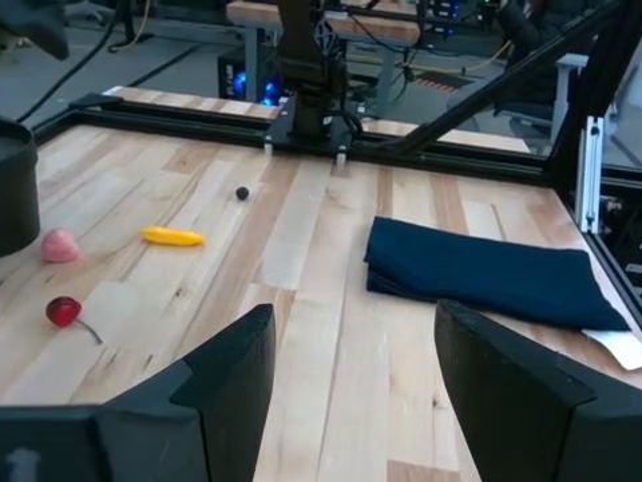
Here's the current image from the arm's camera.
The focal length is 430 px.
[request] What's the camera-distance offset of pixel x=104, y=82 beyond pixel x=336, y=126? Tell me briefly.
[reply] Estimated 2521 millimetres.
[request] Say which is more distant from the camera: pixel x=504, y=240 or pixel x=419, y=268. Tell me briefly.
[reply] pixel x=504, y=240
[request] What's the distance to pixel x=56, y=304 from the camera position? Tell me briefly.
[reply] 338 millimetres or so.
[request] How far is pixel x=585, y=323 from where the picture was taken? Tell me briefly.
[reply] Maybe 388 millimetres.
